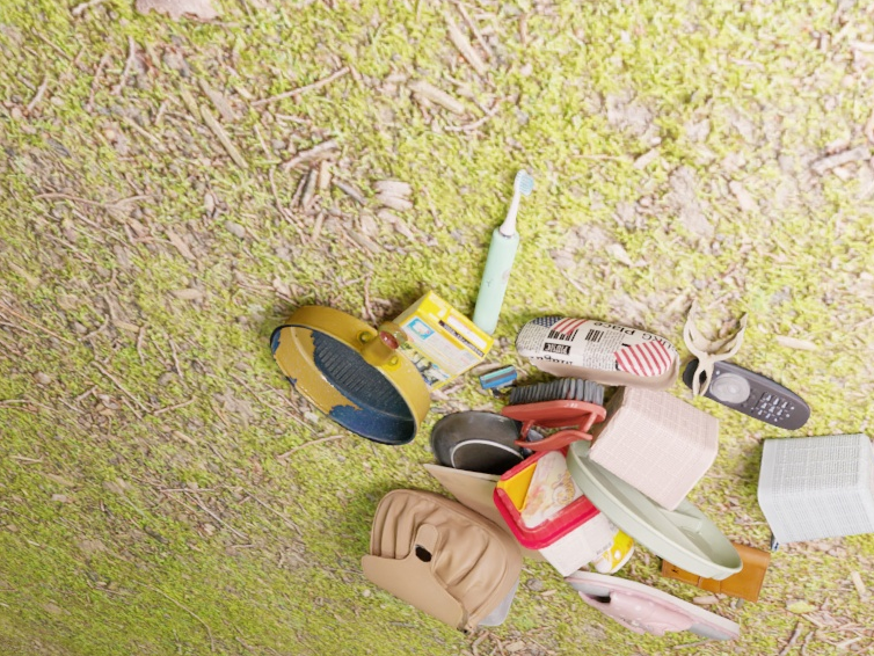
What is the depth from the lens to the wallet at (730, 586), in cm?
135.5
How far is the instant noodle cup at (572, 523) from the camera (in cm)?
124.4
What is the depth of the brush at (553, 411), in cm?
113.8
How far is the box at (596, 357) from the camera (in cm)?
107.5
